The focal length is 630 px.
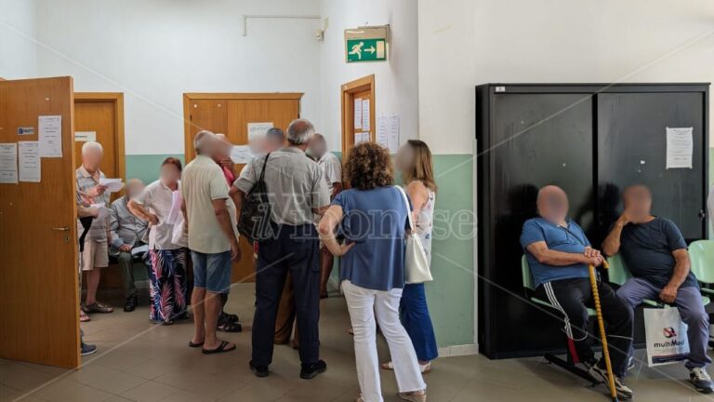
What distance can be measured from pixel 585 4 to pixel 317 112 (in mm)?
3303

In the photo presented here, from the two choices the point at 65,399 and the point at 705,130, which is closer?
the point at 65,399

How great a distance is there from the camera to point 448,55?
419cm

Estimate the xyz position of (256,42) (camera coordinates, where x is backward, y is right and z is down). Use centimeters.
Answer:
(-682, -109, -171)

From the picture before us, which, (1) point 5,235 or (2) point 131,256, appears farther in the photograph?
(2) point 131,256

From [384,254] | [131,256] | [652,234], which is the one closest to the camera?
[384,254]

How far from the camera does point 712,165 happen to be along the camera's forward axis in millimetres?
4730

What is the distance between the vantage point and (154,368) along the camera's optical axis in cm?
413

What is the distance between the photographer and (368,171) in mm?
3279

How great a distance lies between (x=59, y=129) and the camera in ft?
13.4

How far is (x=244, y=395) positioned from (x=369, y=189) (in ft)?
4.68

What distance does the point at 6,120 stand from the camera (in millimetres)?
4277

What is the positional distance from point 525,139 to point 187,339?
2865 millimetres

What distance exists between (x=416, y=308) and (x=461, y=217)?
2.54ft

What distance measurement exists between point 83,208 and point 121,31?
8.62 feet

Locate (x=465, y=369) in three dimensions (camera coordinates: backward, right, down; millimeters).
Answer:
(-4055, 694, 1081)

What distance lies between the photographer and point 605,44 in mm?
4473

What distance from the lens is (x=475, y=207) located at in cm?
429

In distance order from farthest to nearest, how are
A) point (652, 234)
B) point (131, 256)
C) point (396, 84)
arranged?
point (131, 256), point (396, 84), point (652, 234)

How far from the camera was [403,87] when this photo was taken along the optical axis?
14.7ft

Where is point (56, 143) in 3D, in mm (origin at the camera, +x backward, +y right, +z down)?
(-4090, -1943, -369)

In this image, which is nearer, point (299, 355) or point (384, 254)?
point (384, 254)

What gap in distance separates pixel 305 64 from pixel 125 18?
1.91 metres
